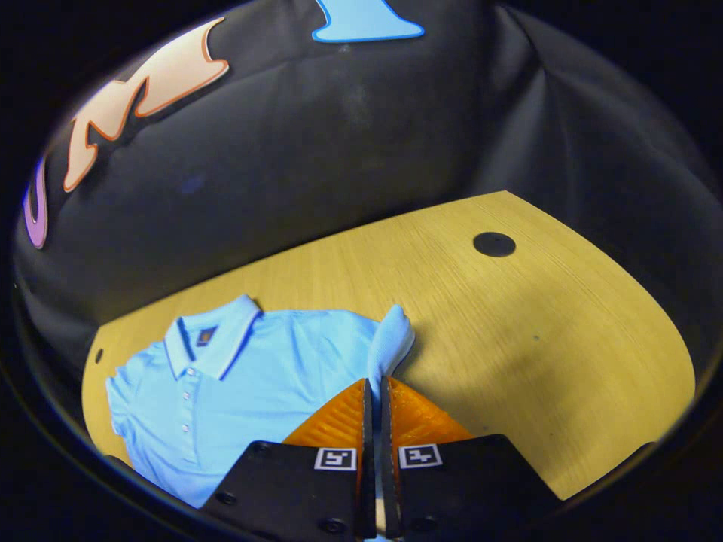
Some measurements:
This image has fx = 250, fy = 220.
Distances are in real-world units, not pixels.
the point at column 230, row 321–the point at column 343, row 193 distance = 250 mm
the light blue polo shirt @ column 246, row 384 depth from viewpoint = 181 mm
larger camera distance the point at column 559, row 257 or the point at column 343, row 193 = The point at column 343, row 193
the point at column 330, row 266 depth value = 306 mm
